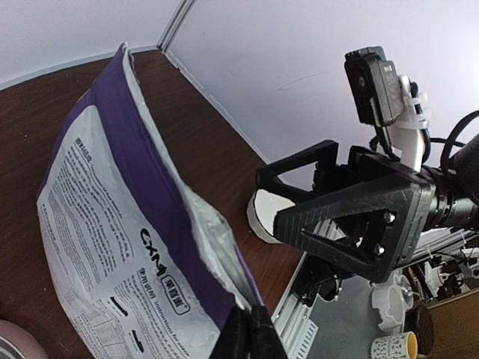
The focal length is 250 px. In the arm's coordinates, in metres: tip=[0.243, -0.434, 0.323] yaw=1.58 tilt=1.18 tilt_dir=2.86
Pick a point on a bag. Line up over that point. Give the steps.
Bag: at (112, 224)
Going straight down, the gripper lands at: (210, 324)
Offset right in the image ≈ -0.059 m
Offset up in the image ≈ 0.052 m
Image right, in the arm's axes = (cos(yaw), sin(yaw)) = (cos(1.58), sin(1.58)) = (-0.009, 1.000)
Image up, in the arm's axes = (-sin(yaw), cos(yaw)) = (-1.000, -0.009)
Move = offset right · image right + offset up · image up = -0.059 · (-0.009, 1.000) + 0.052 · (-1.000, -0.009) = (-0.051, -0.059) m
Target = tip + move = (0.243, -0.434) + (-0.051, -0.059) = (0.192, -0.493) m
Length of the move = √((-0.051)² + (-0.059)²) = 0.078 m
Lined up before the move (within 0.02 m)? 0.078 ≥ 0.02, so no
